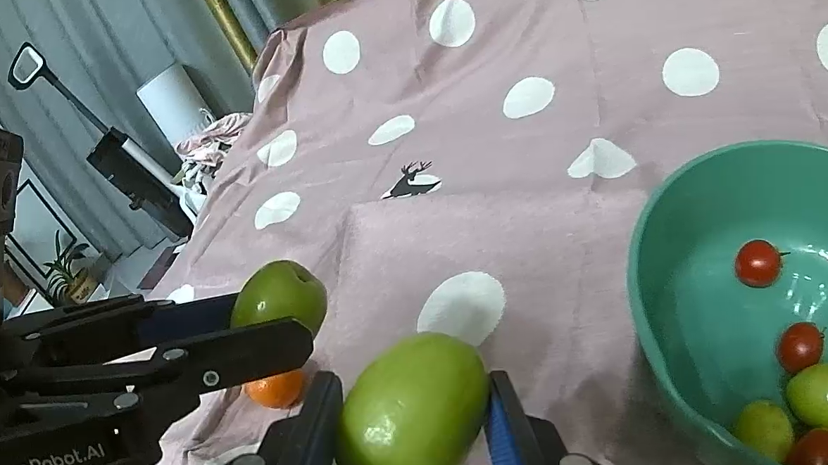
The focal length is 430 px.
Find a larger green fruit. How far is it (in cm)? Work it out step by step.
Pixel: (415, 407)
Endpoints: (352, 387), (466, 452)
Size in the image = sqrt((466 - 352)^2 + (452 - 387)^2) = 131 px
True size: about 3.2 cm
Distance = focal length * true size / size in the image = 430 * 3.2 / 131 = 10.5 cm
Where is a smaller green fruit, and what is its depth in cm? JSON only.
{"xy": [763, 426], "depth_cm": 14.0}
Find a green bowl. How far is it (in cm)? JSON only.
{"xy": [712, 335], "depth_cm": 21.0}
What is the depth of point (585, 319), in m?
0.242
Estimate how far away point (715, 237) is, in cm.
23.0
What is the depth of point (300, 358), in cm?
14.3
